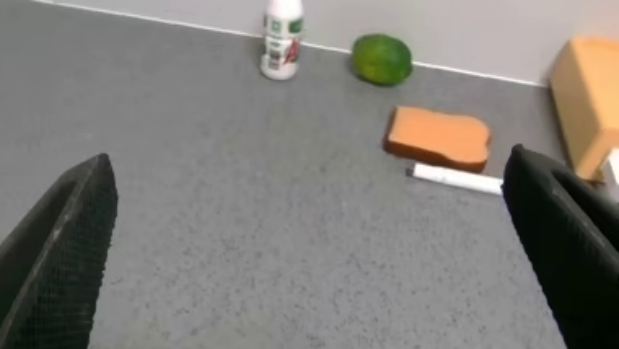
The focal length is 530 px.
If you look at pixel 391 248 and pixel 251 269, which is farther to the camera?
pixel 391 248

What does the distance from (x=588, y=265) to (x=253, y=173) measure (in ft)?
1.653

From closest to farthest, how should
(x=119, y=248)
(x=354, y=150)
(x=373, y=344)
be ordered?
(x=373, y=344) → (x=119, y=248) → (x=354, y=150)

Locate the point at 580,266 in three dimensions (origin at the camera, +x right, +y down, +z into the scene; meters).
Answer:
(0.047, 0.016, 0.094)

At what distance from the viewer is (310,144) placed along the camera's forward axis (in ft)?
2.073

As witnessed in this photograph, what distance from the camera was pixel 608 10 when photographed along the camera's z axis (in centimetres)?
71.4

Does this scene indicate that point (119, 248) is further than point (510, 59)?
No

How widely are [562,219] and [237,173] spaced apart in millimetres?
497

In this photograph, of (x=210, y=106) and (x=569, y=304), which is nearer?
(x=569, y=304)

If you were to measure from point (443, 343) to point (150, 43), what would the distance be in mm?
576

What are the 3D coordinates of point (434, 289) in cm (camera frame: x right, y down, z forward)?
(11.5, 10.7, 49.7)

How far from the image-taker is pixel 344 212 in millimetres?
556

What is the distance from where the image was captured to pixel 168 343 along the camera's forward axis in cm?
42.1

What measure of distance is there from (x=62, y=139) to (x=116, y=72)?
15.0 cm

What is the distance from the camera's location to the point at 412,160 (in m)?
0.631

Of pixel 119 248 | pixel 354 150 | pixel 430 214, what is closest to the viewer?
pixel 119 248

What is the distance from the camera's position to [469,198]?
1.950ft

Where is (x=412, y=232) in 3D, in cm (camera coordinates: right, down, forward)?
(10.5, 6.0, 54.8)

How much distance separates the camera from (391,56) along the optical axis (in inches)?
27.96

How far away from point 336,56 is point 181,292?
464mm

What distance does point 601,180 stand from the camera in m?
0.629

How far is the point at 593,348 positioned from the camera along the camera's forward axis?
0.091 metres

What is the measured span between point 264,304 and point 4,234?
262mm
